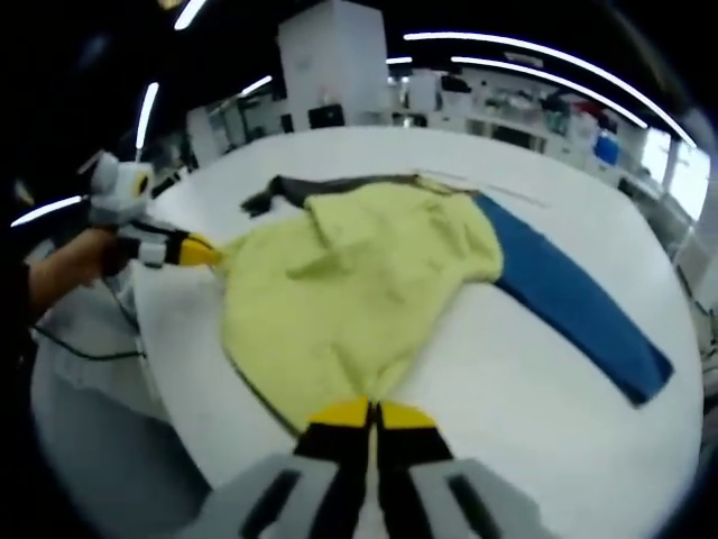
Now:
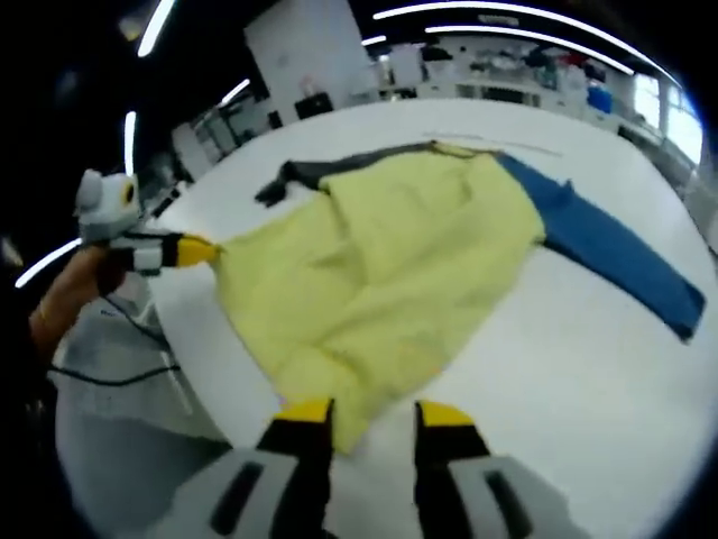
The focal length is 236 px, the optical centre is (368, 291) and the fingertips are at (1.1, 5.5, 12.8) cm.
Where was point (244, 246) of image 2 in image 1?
[230, 250]
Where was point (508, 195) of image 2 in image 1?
[476, 235]
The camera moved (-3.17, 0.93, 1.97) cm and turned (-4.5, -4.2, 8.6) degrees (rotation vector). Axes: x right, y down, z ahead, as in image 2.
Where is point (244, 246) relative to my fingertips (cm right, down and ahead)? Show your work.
Match in image 1: (230, 250)
Lens distortion: too large to triangulate
Depth by eye ~ 25.5 cm
Right of the camera ~ -15.1 cm
Down from the camera ~ -5.5 cm
From the fingertips = (right, down, depth) - fingertips = (-15.1, -5.5, 25.5) - (1.1, 5.5, 12.8) = (-16.2, -11.0, 12.7) cm
Would the fingertips close on that exact spot? no
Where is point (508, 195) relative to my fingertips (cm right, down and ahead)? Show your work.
Match in image 1: (476, 235)
Lens distortion: too large to triangulate
Depth by eye ~ 21.9 cm
Right of the camera ~ 16.0 cm
Down from the camera ~ -10.9 cm
From the fingertips = (right, down, depth) - fingertips = (16.0, -10.9, 21.9) - (1.1, 5.5, 12.8) = (14.9, -16.4, 9.1) cm
Would the fingertips close on that exact spot? no
